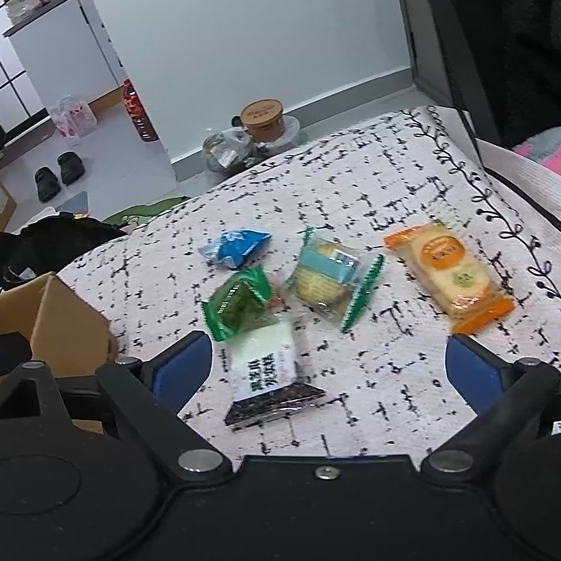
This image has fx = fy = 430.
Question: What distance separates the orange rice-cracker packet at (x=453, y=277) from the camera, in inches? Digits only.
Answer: 11.2

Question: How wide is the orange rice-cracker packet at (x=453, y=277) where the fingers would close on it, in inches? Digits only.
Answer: 1.6

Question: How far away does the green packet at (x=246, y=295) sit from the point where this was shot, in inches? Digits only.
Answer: 11.9

